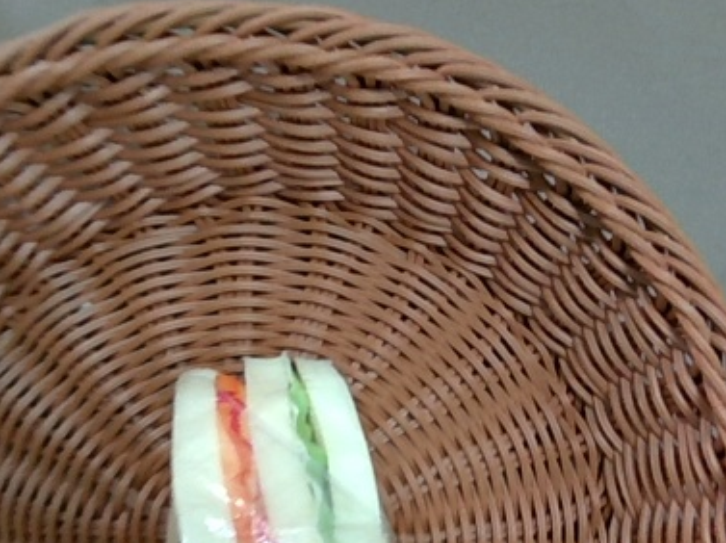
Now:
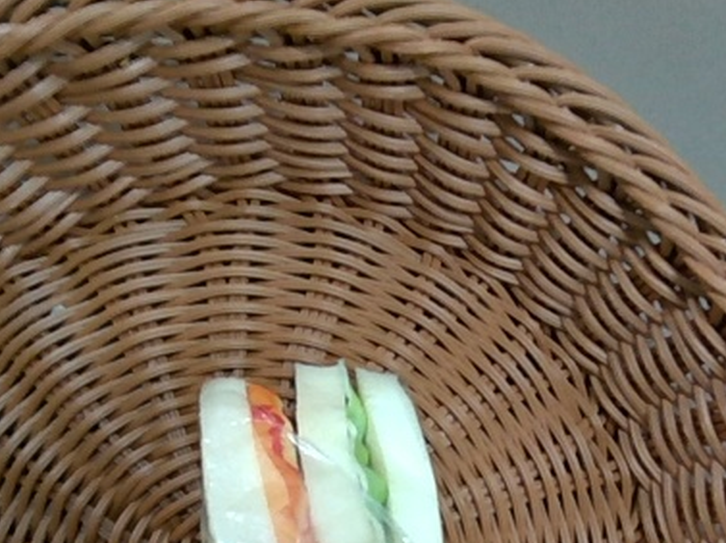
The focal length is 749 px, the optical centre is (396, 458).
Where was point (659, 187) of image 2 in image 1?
[608, 192]
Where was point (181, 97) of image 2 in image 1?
[193, 118]
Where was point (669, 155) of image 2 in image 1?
[617, 163]
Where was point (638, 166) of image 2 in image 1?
[591, 174]
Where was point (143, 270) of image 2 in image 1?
[160, 270]
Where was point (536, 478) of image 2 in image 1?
[510, 450]
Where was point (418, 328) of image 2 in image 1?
[404, 318]
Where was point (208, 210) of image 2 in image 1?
[217, 216]
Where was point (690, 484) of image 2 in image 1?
[646, 452]
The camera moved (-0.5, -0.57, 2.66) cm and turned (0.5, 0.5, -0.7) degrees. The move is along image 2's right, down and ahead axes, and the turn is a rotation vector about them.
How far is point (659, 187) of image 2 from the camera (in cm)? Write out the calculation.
Same point in image 1: (608, 192)
Lens distortion: small
Without the rotation = (608, 192) rotated by (-0.5, -0.5, 0.7) degrees = (603, 203)
Disparity in x = 603 − 659 = -56 px
Pixels from centre = 603 − 396 = 207 px
Depth = (focal length × move right − pixels from centre × move ahead) / disparity = (749 × (-0.5) − 207 × 2.66) / (-56) = (-374.5 − 550.62) / (-56) = -925.12 / (-56) = 16.5 cm
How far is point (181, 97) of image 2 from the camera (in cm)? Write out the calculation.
Same point in image 1: (193, 118)
Lens distortion: small
Without the rotation = (193, 118) rotated by (-0.5, -0.5, 0.7) degrees = (191, 123)
Disparity in y = 123 − 97 = 26 px
Pixels from centre = 123 − 458 = -335 px
Depth = (focal length × move down − pixels from centre × move ahead) / disparity = (749 × (-0.57) − (-335) × 2.66) / 26 = (-426.93 − (-891.1)) / 26 = 464.17 / 26 = 17.9 cm
